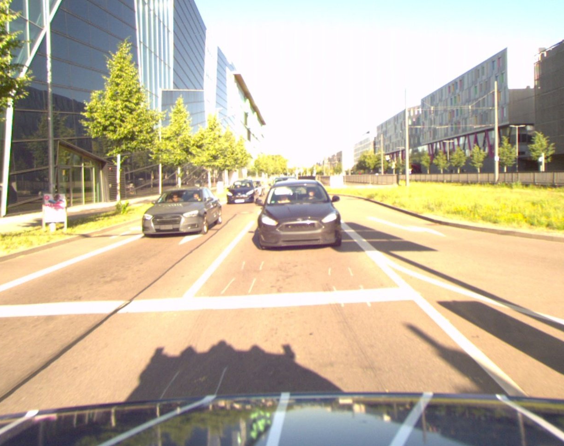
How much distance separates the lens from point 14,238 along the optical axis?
1251 centimetres

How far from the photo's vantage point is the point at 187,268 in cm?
835

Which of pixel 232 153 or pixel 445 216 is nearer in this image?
pixel 445 216

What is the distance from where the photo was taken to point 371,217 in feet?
52.1

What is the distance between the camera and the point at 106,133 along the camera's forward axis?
17281 millimetres

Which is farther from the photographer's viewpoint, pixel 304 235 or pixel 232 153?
pixel 232 153

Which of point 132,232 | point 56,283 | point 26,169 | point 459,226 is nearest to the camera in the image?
point 56,283

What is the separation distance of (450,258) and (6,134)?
17.9 metres

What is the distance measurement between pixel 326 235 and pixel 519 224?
6.40 m

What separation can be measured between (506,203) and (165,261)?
14.5m

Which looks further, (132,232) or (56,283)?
(132,232)

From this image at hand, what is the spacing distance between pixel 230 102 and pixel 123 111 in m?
62.5

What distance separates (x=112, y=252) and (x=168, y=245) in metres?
1.39

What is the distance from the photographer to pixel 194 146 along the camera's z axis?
92.0 feet

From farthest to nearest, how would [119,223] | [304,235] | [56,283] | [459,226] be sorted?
[119,223] → [459,226] → [304,235] → [56,283]

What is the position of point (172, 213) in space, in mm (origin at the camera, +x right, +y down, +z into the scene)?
(-3074, -307, 11795)

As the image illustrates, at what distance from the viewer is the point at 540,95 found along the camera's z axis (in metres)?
75.5

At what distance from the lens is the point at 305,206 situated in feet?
32.1

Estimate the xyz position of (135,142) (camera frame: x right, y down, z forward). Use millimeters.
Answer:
(-6583, -3659, 18654)

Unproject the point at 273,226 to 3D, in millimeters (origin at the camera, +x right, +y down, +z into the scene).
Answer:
(-182, 43, 8613)

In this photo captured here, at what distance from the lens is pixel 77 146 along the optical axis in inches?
912

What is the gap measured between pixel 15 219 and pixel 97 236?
21.2ft

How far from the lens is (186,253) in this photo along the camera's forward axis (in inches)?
391
